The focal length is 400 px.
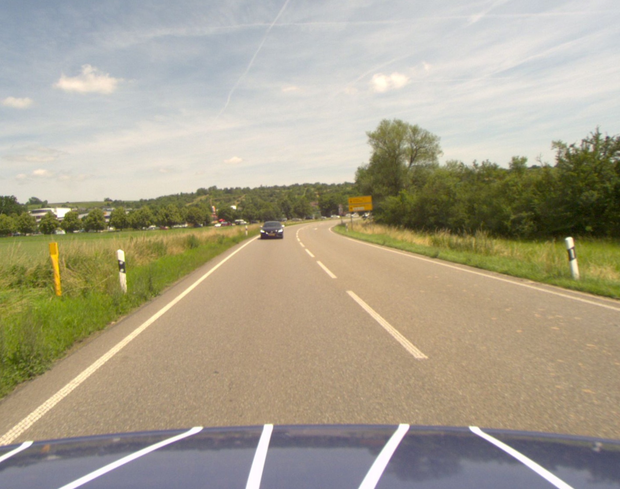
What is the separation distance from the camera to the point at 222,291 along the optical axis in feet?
30.9

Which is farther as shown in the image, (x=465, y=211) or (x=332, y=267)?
(x=465, y=211)

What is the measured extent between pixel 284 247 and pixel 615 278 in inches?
576

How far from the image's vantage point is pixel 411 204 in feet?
139

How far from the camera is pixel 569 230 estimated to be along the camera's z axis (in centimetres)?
2642

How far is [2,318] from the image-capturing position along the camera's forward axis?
5.76 metres

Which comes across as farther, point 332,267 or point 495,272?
point 332,267

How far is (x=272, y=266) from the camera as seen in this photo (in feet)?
46.0

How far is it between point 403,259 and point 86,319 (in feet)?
37.7

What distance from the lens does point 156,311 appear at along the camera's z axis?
24.2 ft

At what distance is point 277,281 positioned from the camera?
10705mm

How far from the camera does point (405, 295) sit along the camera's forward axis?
28.3ft

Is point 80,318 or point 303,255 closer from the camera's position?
point 80,318

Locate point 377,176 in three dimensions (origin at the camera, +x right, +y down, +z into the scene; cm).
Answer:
(919, -976, 5812)

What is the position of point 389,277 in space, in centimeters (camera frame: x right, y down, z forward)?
(203, 87, 1113)

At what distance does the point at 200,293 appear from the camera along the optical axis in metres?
9.16

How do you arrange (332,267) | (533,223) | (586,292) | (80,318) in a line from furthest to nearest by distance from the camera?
(533,223), (332,267), (586,292), (80,318)

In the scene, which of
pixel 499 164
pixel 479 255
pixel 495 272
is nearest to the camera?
pixel 495 272

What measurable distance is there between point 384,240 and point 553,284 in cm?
1567

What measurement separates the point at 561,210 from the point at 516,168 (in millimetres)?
7487

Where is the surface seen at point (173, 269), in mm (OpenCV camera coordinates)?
(-4396, 801, 12400)

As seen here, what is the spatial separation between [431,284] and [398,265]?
3.69 m

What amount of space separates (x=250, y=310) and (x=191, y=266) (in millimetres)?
6980
